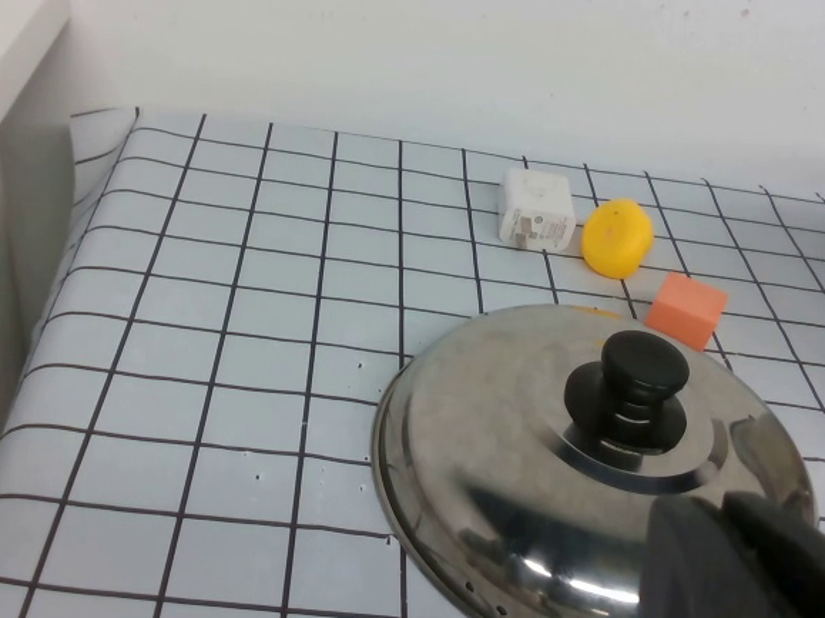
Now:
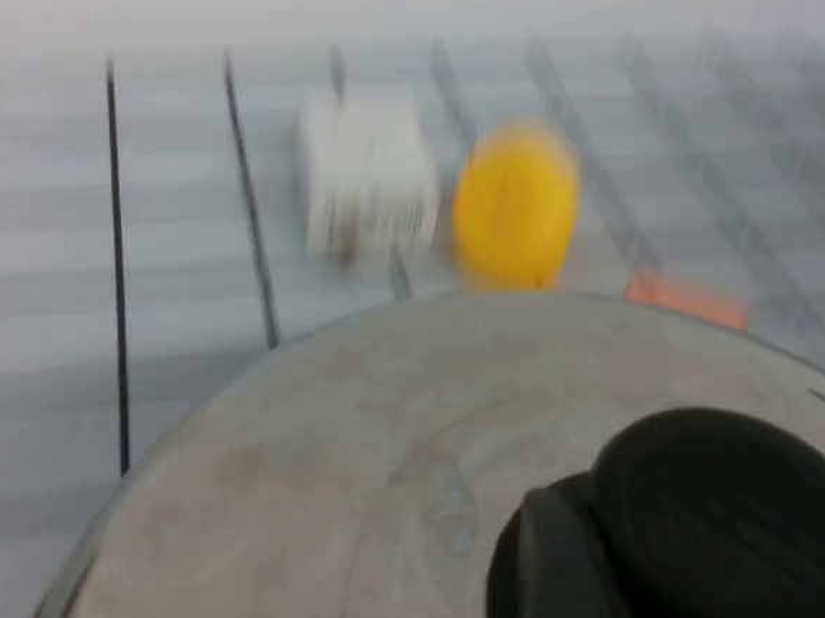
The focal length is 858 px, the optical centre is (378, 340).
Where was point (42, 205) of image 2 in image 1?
[363, 203]
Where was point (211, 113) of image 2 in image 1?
[452, 172]
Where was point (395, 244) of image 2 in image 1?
[546, 248]
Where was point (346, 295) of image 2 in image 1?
[515, 268]
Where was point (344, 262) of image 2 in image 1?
[517, 251]
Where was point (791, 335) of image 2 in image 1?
[770, 333]
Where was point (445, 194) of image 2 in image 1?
[579, 231]
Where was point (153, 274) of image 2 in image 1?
[417, 242]
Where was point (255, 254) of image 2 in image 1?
[469, 242]
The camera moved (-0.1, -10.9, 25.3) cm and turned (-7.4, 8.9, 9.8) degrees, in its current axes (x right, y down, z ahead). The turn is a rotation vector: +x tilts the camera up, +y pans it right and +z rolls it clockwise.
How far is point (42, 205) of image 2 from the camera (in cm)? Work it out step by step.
Same point in image 1: (363, 203)
Lens distortion: small
Corrected for the turn = (363, 203) rotated by (7.4, -8.9, -9.8) degrees = (192, 100)
Parallax in x = 192 - 42 = 150 px
Pixels from centre = 192 - 378 = -186 px
Depth = (focal length * move right - pixels from centre * move ahead) / parallax = (858 * (-0.1) - (-186) * 25.3) / 150 = (-85.8 - (-4705.8)) / 150 = 4620 / 150 = 30.8 cm
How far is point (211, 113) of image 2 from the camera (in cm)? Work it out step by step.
Same point in image 1: (452, 172)
Lens distortion: small
Corrected for the turn = (452, 172) rotated by (7.4, -8.9, -9.8) degrees = (279, 54)
Parallax in x = 279 - 211 = 68 px
Pixels from centre = 279 - 378 = -99 px
Depth = (focal length * move right - pixels from centre * move ahead) / parallax = (858 * (-0.1) - (-99) * 25.3) / 68 = (-85.8 - (-2504.7)) / 68 = 2418.9 / 68 = 35.6 cm
